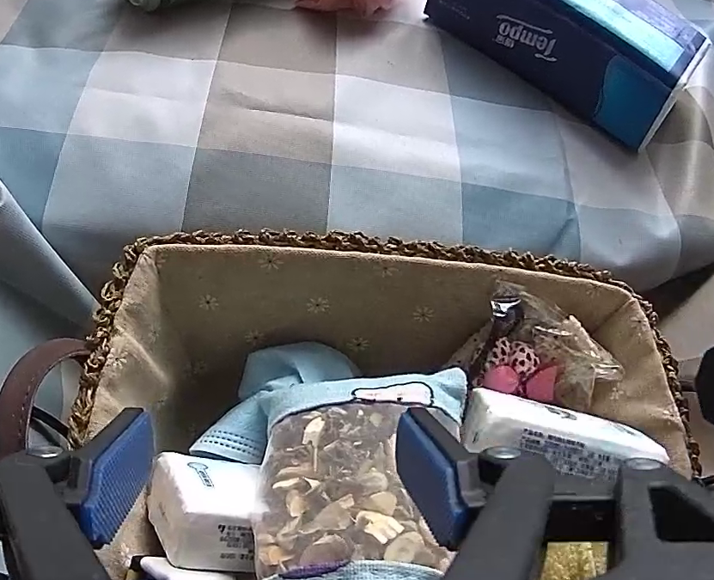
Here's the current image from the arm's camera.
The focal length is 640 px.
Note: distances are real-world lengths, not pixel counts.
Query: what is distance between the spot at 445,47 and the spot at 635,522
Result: I'd say 33.1 cm.
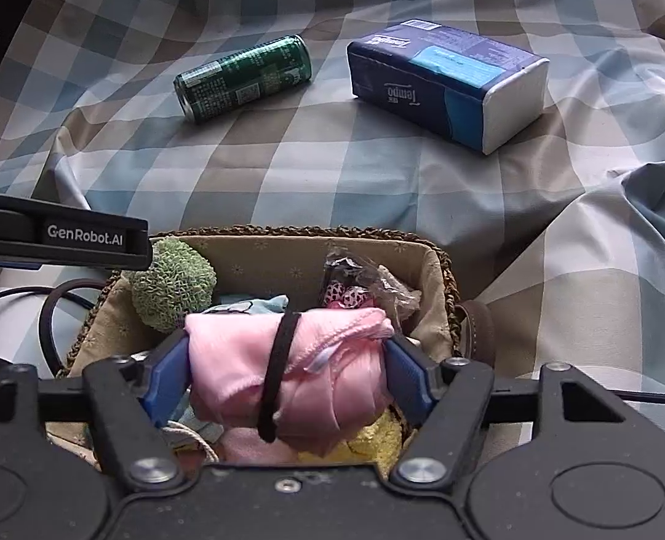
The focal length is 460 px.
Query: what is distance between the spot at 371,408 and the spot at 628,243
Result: I'd say 21.3 cm.
